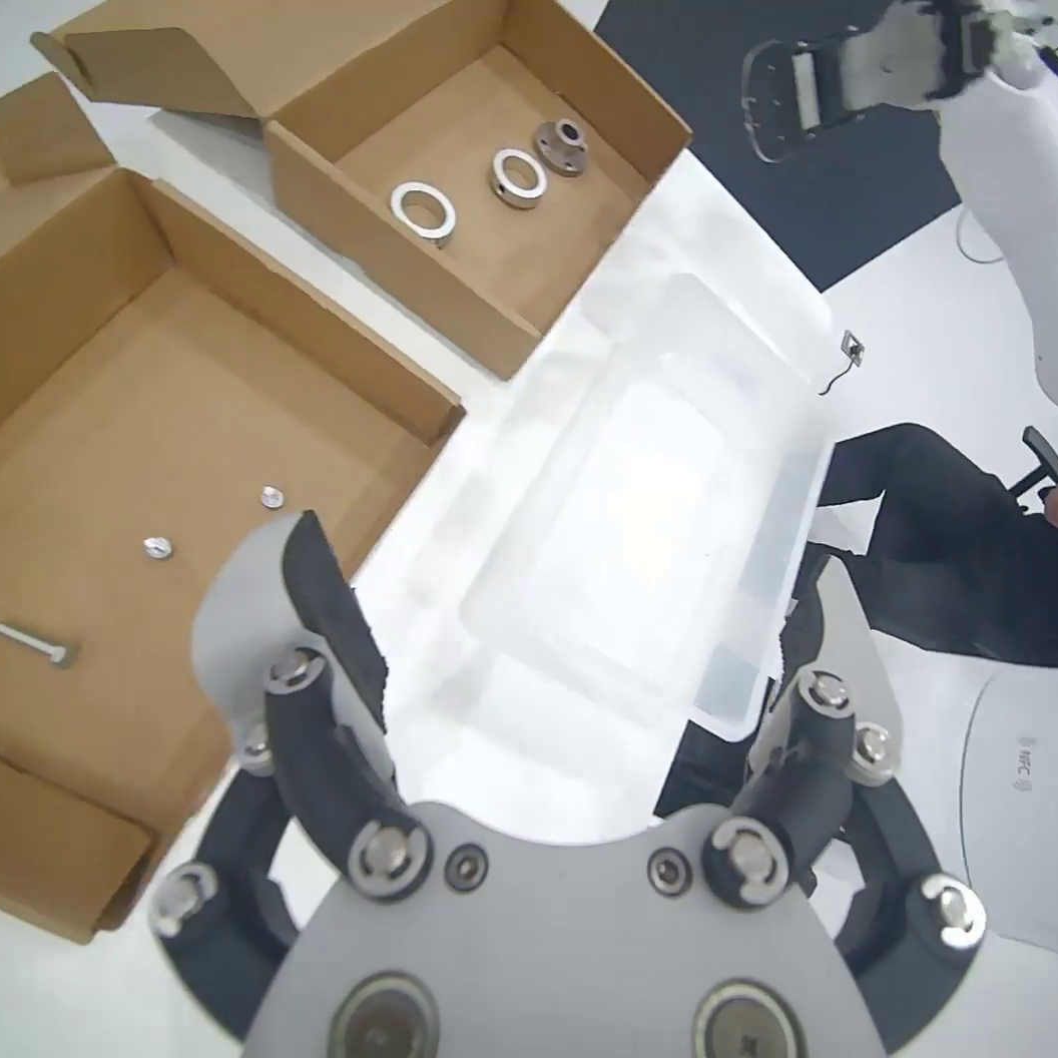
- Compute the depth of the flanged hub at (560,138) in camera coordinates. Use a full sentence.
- The distance between the lens and the flanged hub at (560,138) is 16.9 in.
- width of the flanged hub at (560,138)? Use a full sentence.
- The real-world width of the flanged hub at (560,138) is close to 1.9 in.
